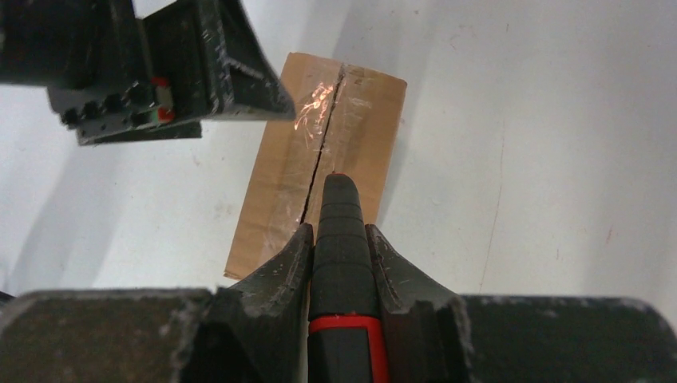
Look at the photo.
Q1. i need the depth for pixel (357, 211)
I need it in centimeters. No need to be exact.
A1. 13 cm

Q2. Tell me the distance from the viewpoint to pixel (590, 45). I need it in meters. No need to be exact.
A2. 0.39 m

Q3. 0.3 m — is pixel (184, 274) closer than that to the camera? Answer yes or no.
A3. No

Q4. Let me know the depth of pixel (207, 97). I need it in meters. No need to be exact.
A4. 0.15 m

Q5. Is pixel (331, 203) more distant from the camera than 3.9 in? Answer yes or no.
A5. Yes

